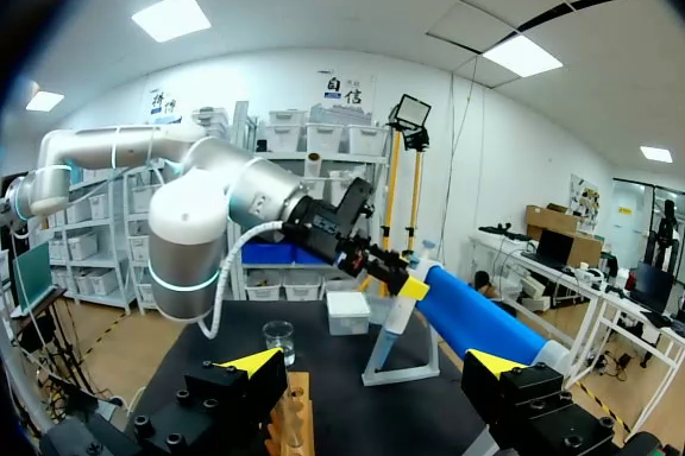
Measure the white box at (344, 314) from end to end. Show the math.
Physical size ≈ 10.5 cm
Opposite edges: (328, 314), (370, 314)
Size in pixels = 370 − 328 = 42 px
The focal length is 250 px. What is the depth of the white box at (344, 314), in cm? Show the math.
Depth = focal length × physical size / size in pixels = 250 × 10.5 / 42 = 62.5 cm
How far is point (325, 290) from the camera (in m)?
2.13
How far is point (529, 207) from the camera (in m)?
2.72
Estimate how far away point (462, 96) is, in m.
2.27
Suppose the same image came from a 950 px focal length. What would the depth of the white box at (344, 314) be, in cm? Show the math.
Depth = focal length × physical size / size in pixels = 950 × 10.5 / 42 = 237.5 cm
